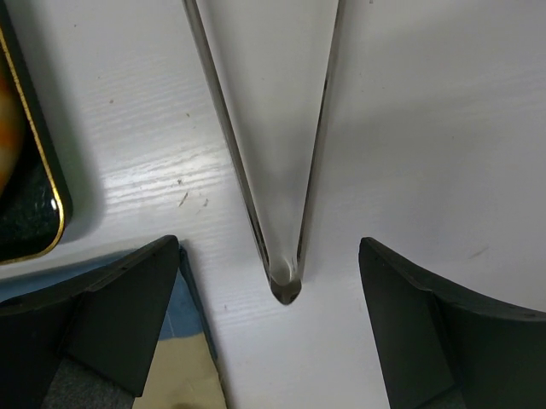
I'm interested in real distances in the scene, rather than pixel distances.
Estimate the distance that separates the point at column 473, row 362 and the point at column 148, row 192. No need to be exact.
8 inches.
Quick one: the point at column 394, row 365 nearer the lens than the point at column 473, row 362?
No.
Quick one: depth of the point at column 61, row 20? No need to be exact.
8 inches.
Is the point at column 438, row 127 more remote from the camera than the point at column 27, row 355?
Yes.
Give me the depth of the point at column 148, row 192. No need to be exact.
9 inches.
